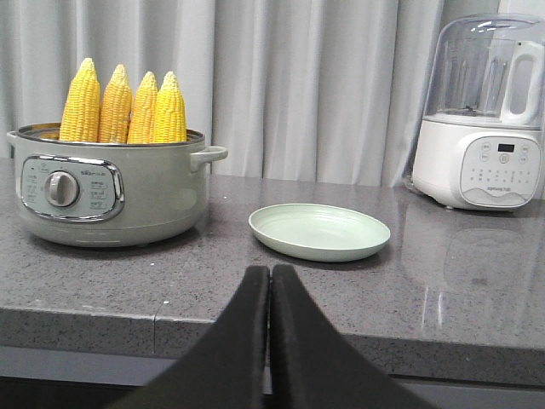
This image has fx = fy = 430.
* **lateral correction for the pot:** left
* **the pot ahead of fingertips along the gripper's pointing direction (inches):** 13.4
